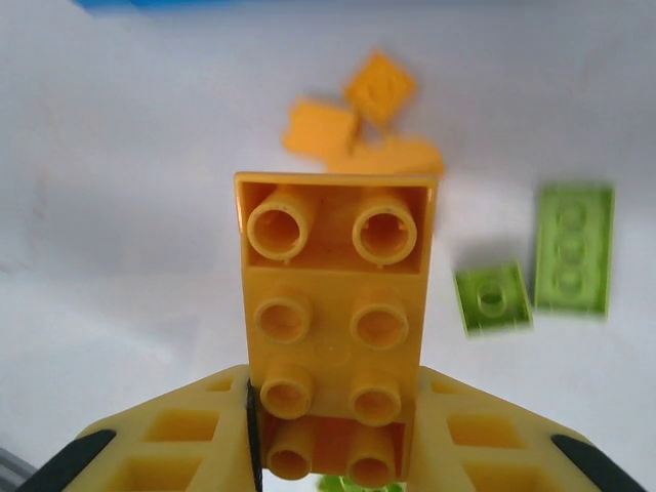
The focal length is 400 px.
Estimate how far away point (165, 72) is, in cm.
28.2
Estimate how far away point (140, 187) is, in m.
0.287
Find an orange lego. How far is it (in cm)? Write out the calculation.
Pixel: (383, 87)
Endpoints: (362, 113), (399, 66)
Apparent size = √((399 − 362)² + (113 − 66)²) = 60 px
True size ≈ 3.2 cm
Distance from the camera = focal length × true size ÷ apparent size = 400 × 3.2 ÷ 60 = 21.3 cm
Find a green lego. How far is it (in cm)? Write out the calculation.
Pixel: (575, 236)
Endpoints: (570, 311), (577, 185)
Apparent size = √((577 − 570)² + (311 − 185)²) = 126 px
True size ≈ 6.2 cm
Distance from the camera = focal length × true size ÷ apparent size = 400 × 6.2 ÷ 126 = 19.7 cm
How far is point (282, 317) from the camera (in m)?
0.071
